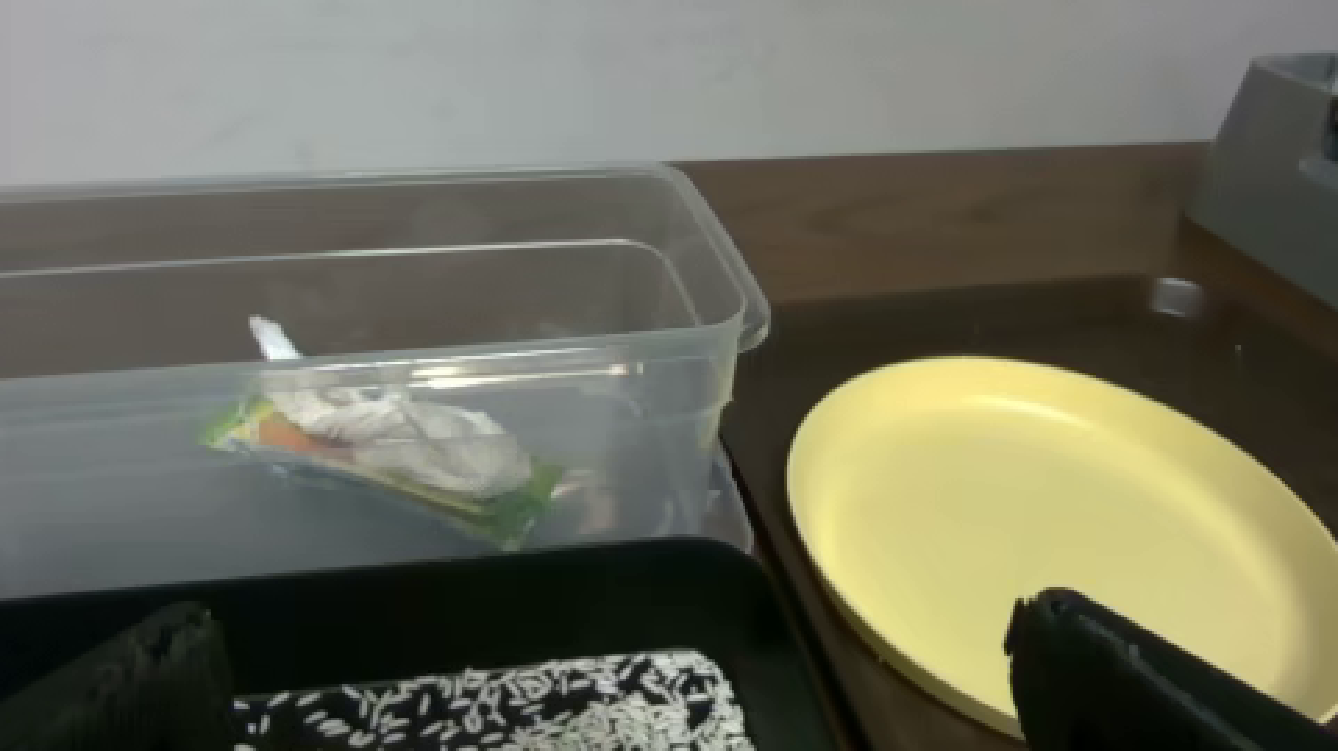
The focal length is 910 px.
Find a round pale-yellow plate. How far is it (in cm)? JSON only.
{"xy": [1000, 479], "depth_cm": 35.2}
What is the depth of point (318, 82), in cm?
55.3
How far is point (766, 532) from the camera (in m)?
0.33
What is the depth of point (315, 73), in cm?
55.0
